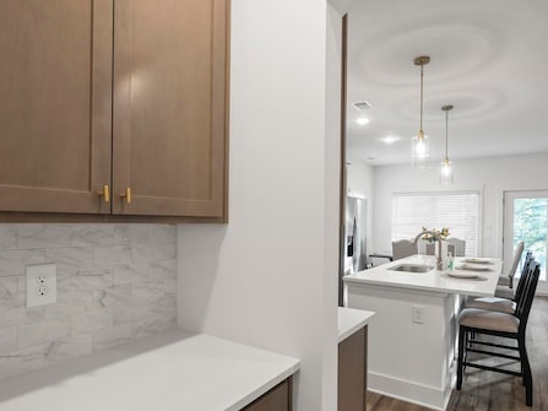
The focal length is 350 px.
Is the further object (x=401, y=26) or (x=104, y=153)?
(x=401, y=26)

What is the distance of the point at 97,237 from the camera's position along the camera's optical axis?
1255mm

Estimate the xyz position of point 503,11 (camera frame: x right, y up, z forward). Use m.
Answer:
(1.42, 1.19, 2.20)

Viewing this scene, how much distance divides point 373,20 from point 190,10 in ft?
5.25

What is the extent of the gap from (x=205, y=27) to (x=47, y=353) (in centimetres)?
119

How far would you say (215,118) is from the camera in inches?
50.4

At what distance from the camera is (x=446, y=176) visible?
14.6 ft

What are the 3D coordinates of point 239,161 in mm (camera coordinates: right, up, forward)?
(-126, 161, 1323)

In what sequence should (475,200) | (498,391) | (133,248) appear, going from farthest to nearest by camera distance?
1. (475,200)
2. (498,391)
3. (133,248)

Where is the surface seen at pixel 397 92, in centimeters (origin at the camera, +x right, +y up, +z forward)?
(127, 114, 361)

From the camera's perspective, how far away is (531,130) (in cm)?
486

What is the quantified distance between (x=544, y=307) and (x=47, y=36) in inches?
271

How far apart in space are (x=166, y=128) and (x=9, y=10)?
1.39 feet

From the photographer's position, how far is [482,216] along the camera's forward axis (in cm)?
688

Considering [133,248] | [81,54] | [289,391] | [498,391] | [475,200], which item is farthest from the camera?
[475,200]

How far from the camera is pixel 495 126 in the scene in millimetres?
4738

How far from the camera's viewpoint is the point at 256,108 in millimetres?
1282

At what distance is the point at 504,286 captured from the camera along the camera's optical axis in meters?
4.44

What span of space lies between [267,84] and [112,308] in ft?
3.22

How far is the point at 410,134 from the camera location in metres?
5.27

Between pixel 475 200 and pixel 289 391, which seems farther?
pixel 475 200

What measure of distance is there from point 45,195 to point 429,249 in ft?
18.7
